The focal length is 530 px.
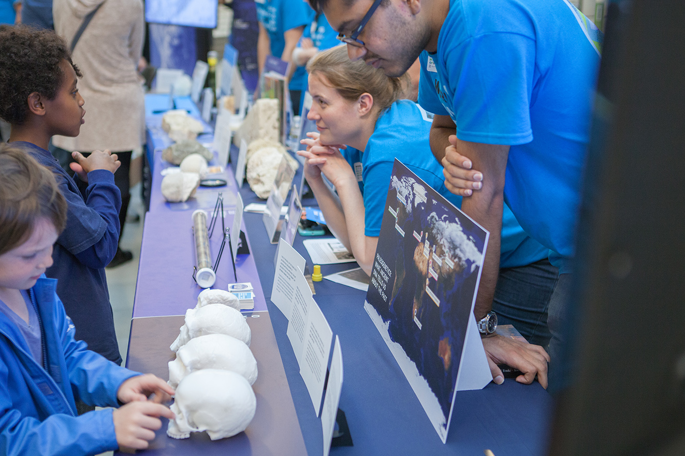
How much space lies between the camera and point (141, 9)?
10.5 ft

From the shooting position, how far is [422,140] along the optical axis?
1710mm

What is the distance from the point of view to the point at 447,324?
3.23ft

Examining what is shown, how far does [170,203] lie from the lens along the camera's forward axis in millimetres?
2341

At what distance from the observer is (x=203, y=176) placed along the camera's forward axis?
267cm

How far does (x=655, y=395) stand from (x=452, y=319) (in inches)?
29.9

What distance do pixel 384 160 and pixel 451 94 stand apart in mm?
449

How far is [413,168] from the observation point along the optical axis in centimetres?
162

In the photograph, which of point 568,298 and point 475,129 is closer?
point 568,298

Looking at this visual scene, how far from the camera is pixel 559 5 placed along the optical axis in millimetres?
1109

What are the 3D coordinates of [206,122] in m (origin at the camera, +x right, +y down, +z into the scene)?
(-1.02, -0.79, 3.98)

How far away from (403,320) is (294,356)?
0.28 m

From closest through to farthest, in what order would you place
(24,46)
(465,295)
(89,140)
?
(465,295) → (24,46) → (89,140)

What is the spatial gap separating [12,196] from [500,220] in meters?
0.96

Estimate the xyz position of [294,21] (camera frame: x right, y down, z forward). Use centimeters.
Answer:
(-36, -157, 404)

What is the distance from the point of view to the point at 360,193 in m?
1.78

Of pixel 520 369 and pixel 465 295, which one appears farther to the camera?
pixel 520 369

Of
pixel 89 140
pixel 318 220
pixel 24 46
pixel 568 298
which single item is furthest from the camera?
pixel 89 140

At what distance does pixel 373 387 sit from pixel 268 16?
12.1 feet

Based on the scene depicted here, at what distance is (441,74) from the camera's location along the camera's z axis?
1210 mm

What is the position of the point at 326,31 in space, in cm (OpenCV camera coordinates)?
(-11, -133, 359)

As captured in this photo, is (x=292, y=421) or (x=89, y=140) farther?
(x=89, y=140)

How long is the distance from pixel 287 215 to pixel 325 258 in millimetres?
201
